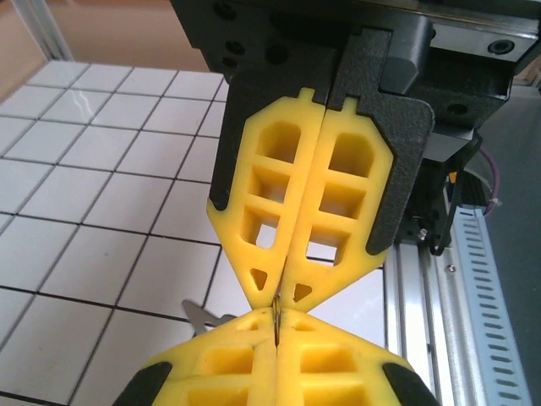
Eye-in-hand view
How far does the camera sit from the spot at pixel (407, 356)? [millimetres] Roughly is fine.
336 mm
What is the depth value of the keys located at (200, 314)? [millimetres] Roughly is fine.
369 mm
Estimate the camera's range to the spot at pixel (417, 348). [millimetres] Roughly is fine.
340 mm
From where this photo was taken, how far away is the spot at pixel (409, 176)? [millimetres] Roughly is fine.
84 mm
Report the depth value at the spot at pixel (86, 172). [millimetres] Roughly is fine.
511 mm
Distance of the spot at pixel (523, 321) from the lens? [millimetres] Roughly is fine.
355 mm
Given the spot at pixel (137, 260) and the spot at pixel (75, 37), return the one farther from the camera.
the spot at pixel (75, 37)
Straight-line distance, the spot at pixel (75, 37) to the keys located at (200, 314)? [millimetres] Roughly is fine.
720 mm
